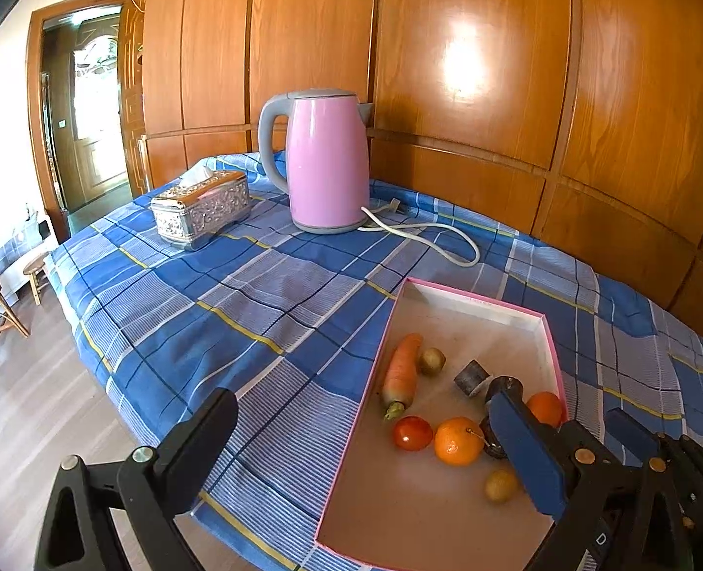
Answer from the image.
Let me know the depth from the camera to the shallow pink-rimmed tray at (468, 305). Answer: It's roughly 34.7 centimeters from the lens.
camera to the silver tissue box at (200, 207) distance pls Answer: I'd estimate 46.0 centimeters.
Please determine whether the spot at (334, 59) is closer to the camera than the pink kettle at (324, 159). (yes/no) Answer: no
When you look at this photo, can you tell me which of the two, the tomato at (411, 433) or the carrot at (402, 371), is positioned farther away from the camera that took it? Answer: I'd go with the carrot.
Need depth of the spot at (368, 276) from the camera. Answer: About 40.8 centimeters from the camera.
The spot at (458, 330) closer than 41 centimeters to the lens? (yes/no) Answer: yes
